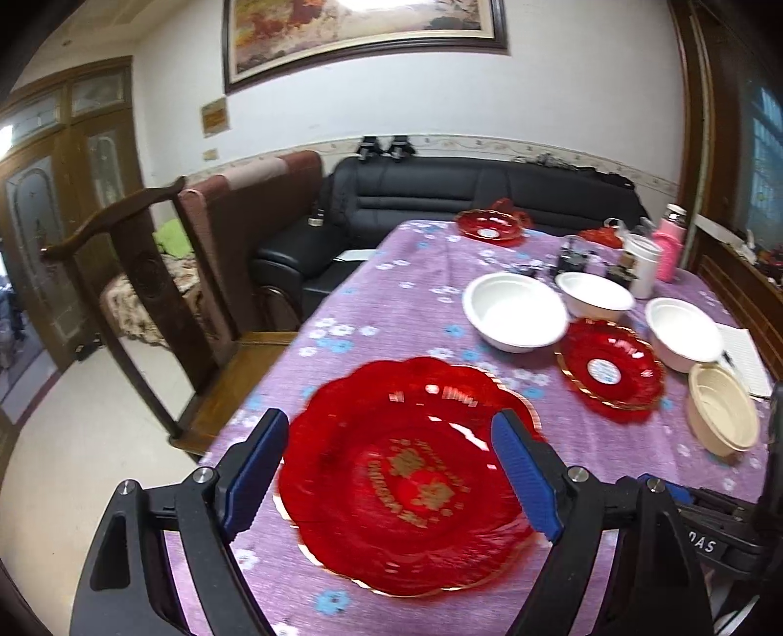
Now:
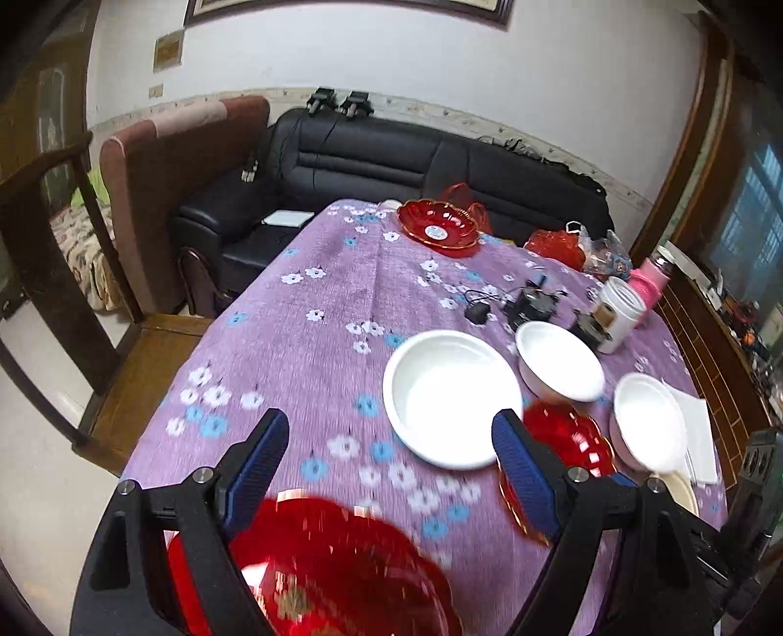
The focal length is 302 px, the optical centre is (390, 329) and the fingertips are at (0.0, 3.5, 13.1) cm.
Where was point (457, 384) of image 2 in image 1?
[518, 310]
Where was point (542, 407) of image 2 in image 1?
[584, 319]
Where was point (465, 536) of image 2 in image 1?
[542, 408]
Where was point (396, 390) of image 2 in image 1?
[476, 308]
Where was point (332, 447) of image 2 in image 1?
[432, 353]
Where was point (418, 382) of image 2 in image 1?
[491, 308]
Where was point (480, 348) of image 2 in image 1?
[530, 283]
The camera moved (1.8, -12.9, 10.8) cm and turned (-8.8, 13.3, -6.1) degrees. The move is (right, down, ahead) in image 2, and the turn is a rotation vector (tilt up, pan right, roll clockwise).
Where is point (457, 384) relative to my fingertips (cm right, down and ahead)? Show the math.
In image 1: (518, 310)
Lens distortion: small
With the camera's turn undone = (518, 310) rotated by (8.8, -13.3, 6.1) degrees = (447, 275)
Shift in y = 275 - 384 = -109 px
Pixels from centre = 275 - 329 = -54 px
Depth = (focal length * move down - pixels from centre * move ahead) / shift = (302 * (-12.9) - (-54) * 10.8) / (-109) = (-3895.8 - (-583.2)) / (-109) = -3312.6 / (-109) = 30.4 cm
Right of the camera: about 6.9 cm
Down from the camera: about 5.7 cm
From the fingertips = (right, down, depth) - fingertips = (6.9, 5.7, 30.4) - (0.0, 3.5, 13.1) = (6.9, 2.2, 17.3) cm
Between the fingers? no
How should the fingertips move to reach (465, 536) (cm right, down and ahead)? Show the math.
In image 1: (542, 408)
Lens distortion: too large to triangulate
Depth: about 20.9 cm
Right of the camera: about 6.5 cm
Down from the camera: about 17.8 cm
From the fingertips = (right, down, depth) - fingertips = (6.5, 17.8, 20.9) - (0.0, 3.5, 13.1) = (6.5, 14.3, 7.8) cm
Between the fingers? no
